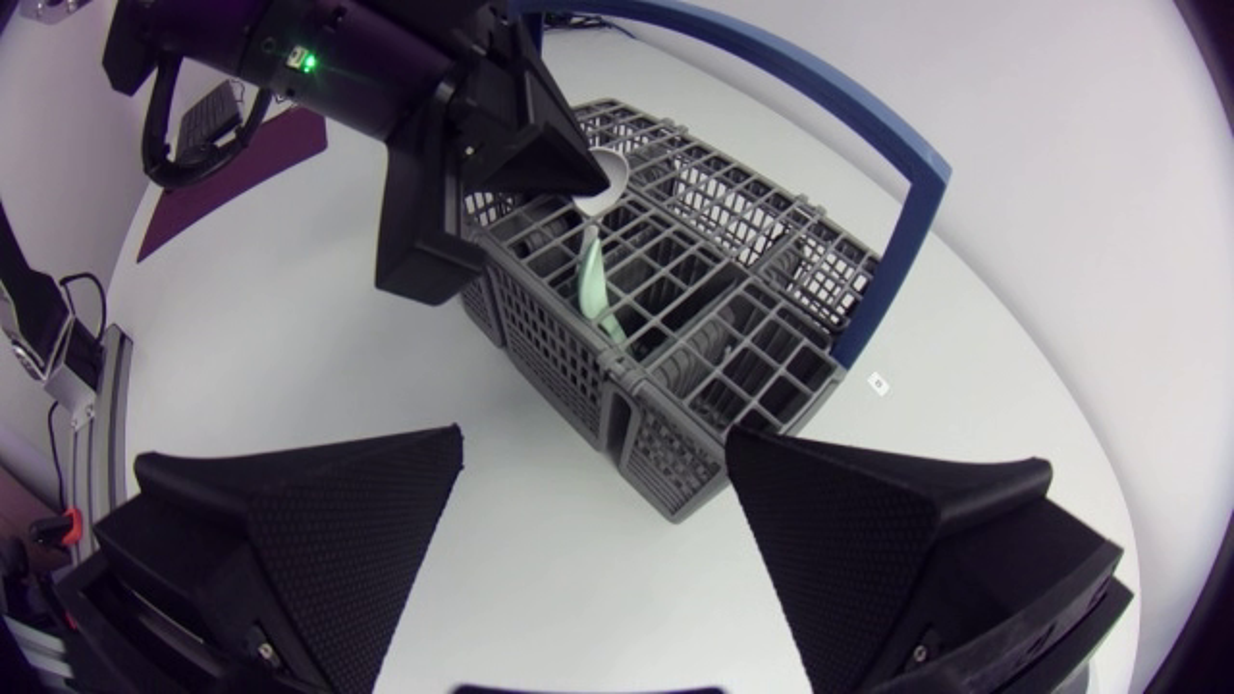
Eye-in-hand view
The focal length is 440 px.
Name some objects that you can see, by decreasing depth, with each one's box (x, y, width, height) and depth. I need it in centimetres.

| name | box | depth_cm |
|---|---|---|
| maroon mat | [137, 108, 191, 154] | 49.4 |
| blue frame | [511, 0, 440, 368] | 9.7 |

